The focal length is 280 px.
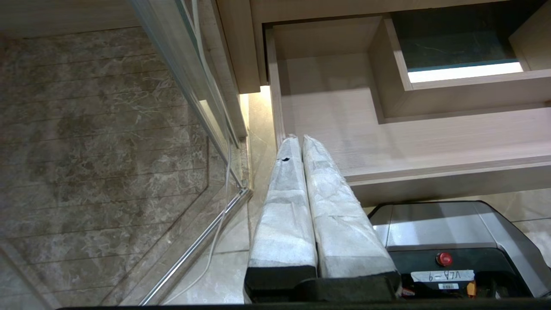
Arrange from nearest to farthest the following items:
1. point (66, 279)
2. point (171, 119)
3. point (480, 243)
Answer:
point (480, 243)
point (66, 279)
point (171, 119)

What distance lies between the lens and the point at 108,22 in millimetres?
1071

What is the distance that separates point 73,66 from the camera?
104.8 cm

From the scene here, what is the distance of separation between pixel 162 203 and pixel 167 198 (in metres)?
0.021

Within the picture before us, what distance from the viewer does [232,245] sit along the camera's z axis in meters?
0.813

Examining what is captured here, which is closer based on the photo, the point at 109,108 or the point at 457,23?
the point at 457,23

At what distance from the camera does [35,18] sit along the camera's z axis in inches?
40.62

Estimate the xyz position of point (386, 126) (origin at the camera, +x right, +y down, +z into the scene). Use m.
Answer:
(0.263, -0.080, 0.652)

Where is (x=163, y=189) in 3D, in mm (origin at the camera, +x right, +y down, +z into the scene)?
(-344, 87, 861)

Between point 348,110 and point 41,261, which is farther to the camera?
point 41,261

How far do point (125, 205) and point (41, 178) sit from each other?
30.7 cm

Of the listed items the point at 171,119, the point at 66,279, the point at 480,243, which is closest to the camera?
the point at 480,243

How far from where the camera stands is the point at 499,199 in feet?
2.717

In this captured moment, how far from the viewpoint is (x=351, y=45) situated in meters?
0.691

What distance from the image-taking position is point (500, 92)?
1.924 ft

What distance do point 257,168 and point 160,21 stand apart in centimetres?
67.4

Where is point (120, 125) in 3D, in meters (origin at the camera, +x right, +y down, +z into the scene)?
(-0.528, -0.120, 0.951)

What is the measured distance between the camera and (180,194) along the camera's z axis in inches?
33.67

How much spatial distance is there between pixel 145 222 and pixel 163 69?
55.5 cm

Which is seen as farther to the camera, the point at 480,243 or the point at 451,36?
the point at 451,36

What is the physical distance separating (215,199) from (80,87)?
674mm

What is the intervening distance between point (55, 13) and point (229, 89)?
87.7cm

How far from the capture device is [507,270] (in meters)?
0.557
